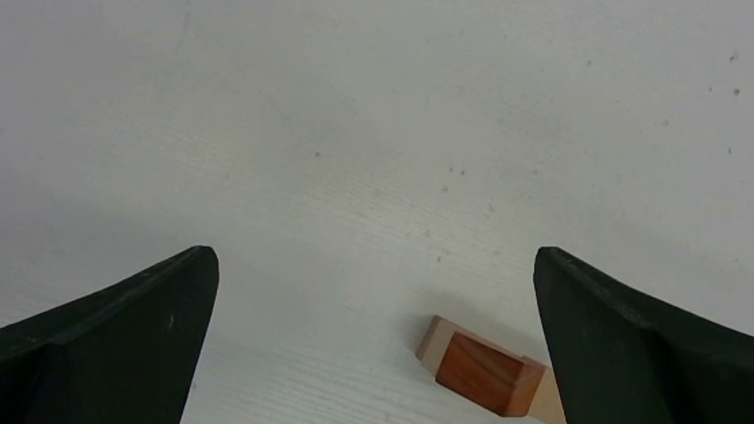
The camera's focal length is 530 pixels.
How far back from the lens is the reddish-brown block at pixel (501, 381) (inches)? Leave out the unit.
11.1
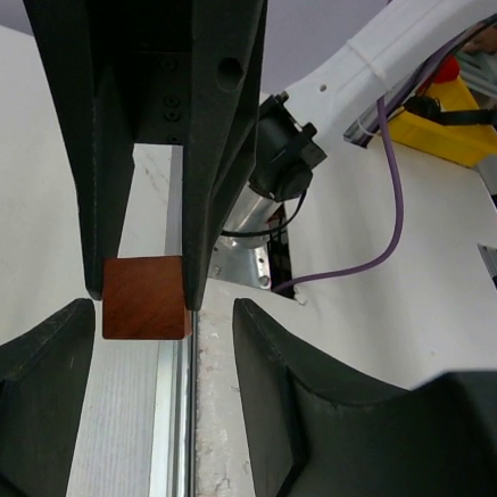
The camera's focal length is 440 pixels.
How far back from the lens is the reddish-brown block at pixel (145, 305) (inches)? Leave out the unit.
6.8
